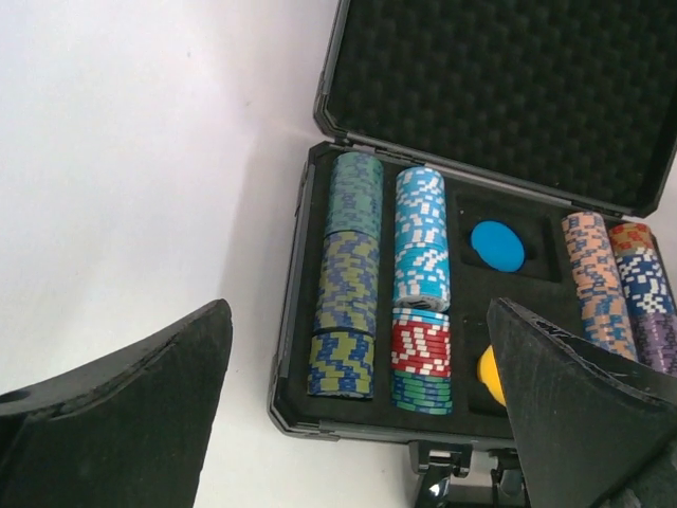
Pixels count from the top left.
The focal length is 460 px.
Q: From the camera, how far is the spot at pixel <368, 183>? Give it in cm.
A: 32.4
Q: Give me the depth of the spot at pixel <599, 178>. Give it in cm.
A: 41.9
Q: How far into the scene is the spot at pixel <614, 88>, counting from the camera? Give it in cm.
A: 40.2
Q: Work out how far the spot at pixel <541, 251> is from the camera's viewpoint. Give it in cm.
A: 37.6
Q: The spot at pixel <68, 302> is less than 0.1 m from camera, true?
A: Nope.
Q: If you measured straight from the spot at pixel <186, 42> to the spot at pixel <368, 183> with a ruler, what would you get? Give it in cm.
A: 24.0
